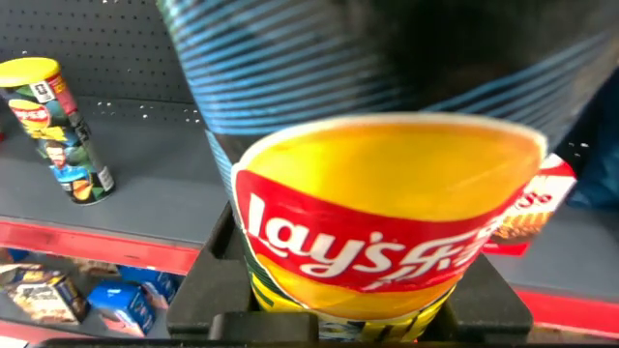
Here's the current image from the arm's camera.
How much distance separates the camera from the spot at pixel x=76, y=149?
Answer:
The depth is 45.1 cm.
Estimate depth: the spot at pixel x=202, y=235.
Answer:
Somewhere near 45.7 cm.
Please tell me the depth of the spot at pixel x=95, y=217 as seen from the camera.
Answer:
I'd say 48.1 cm.
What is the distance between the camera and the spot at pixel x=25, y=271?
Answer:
Close to 71.8 cm.
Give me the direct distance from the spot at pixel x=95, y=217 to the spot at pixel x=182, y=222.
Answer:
It comes to 13.4 cm.
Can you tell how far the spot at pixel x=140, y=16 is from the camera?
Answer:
The depth is 55.2 cm.
